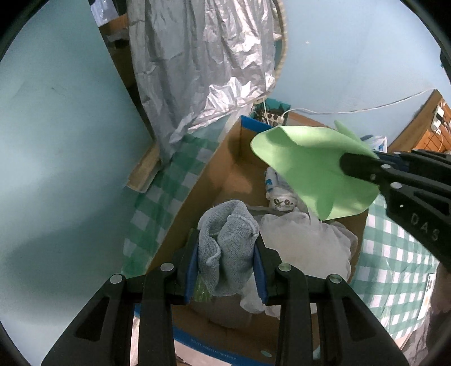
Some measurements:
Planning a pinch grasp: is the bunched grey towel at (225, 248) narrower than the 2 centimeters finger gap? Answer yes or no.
no
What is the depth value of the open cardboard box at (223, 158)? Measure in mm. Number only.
245
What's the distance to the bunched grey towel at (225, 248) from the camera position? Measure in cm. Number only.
9.4
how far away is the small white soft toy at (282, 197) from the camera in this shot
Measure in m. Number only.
0.220
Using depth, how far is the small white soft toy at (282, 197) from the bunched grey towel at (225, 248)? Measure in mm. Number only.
149
